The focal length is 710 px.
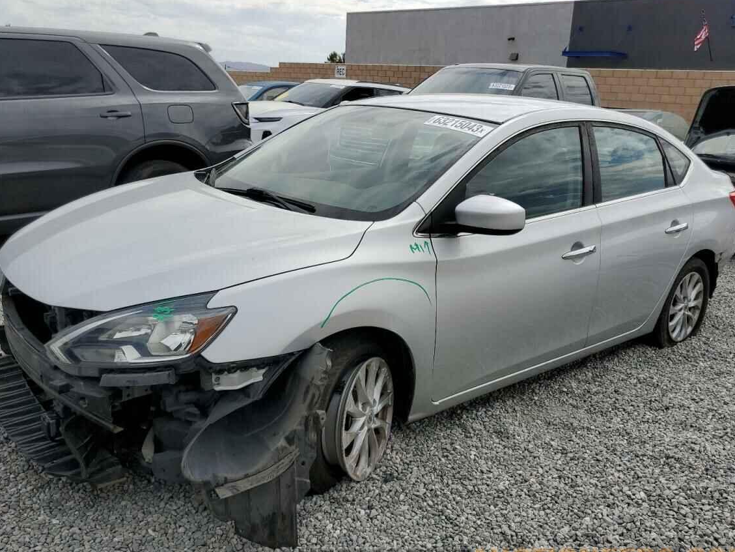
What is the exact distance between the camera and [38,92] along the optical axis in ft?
18.9

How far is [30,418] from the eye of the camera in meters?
2.77

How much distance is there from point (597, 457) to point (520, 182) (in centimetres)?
137

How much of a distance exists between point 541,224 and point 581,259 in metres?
0.33

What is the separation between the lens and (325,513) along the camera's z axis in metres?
2.82

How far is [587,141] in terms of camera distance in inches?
154

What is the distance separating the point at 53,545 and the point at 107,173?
13.1ft

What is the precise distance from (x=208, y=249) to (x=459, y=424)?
5.38ft

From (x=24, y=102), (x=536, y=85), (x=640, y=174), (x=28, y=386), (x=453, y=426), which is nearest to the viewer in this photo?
(x=28, y=386)

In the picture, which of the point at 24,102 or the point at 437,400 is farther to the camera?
the point at 24,102

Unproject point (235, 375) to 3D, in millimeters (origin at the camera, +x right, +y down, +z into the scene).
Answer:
(-455, 345, 2466)

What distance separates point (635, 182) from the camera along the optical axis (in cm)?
421

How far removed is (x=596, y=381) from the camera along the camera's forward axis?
14.0 ft

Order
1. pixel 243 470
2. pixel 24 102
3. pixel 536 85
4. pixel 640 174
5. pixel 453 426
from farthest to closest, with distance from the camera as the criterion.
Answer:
pixel 536 85 > pixel 24 102 > pixel 640 174 > pixel 453 426 > pixel 243 470

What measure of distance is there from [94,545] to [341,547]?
889 millimetres

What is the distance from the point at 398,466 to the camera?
10.5ft

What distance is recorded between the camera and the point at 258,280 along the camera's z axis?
8.33 feet

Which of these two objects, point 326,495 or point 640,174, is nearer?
point 326,495

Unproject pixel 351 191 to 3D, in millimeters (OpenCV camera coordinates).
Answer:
(-71, -385, 3263)

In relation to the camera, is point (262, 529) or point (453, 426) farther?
point (453, 426)

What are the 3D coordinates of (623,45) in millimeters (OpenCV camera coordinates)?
(11087, -9956, 31216)

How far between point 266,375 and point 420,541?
88 centimetres

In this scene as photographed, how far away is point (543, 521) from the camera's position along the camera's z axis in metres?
2.88
